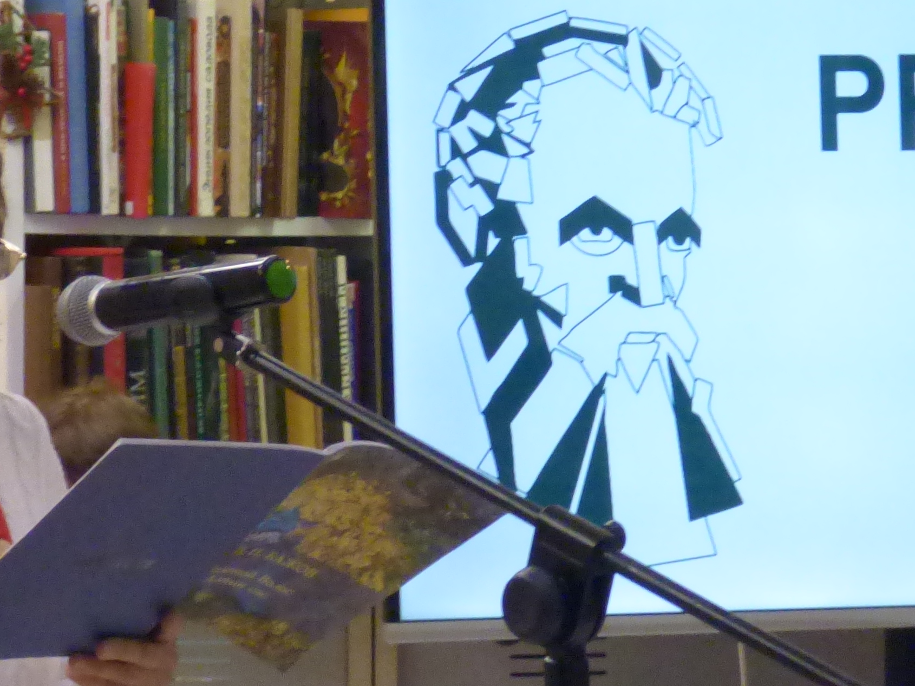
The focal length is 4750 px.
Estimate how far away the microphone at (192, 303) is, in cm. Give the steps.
Opposite edges: (57, 315), (295, 286)
True size parallel to the image plane ≈ 17.4 cm
Size in the image = √((295 − 57)² + (315 − 286)²) = 240 px
Distance from the camera = focal length × true size ÷ size in the image = 4750 × 17.4 ÷ 240 = 344.4 cm
